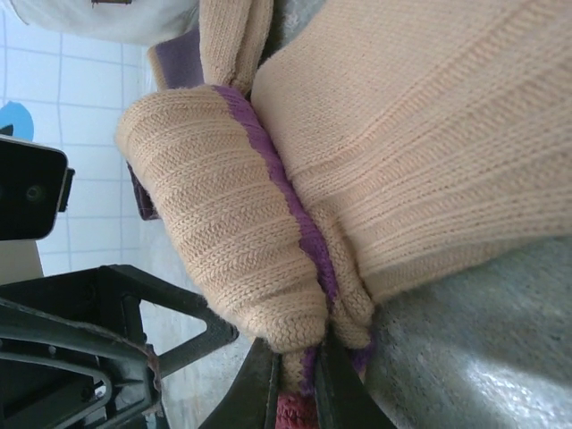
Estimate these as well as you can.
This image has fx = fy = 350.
Which sits in front relative to the camera, the spot at (450, 60) or the spot at (286, 196)?
Answer:
spot at (450, 60)
distance camera the spot at (239, 199)
(in cm) A rough figure will do.
Answer:
9
Between the spot at (521, 365) and the spot at (401, 127), which is at greater depth?
Answer:
spot at (401, 127)
What's the spatial distance between the spot at (240, 253) and the spot at (450, 60) in cm? A rough figure will do.
Answer:
6
How far away does the spot at (240, 253) sit from the point where this was shot in cm? A rough figure will do.
Answer:
8
Along the viewing direction, how far away is the spot at (402, 345) in cm? A rough figure will do.
Answer:
8
The spot at (402, 345) from the spot at (239, 199), distance in cm? A rough figure will do.
Answer:
5
